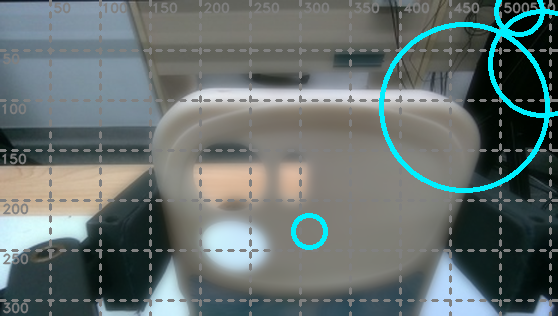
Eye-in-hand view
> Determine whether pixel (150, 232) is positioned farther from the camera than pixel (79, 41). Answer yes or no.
no
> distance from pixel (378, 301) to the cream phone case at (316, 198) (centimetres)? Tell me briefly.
Close to 4.1cm.
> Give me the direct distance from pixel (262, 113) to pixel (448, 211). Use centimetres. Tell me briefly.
Estimated: 5.7cm.
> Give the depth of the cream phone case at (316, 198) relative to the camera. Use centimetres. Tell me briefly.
I'd say 7.6cm.
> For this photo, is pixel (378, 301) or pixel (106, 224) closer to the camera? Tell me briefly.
Pixel (106, 224) is nearer the lens.
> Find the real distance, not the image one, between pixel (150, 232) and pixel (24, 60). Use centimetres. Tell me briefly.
It comes to 159.1cm.
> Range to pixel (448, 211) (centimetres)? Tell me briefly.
It's about 7.7cm away.
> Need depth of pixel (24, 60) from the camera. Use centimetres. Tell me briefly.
119.9cm from the camera.
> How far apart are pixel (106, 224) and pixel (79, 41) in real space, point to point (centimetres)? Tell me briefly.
I get 142.1cm.
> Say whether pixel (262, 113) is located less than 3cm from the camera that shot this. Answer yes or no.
no
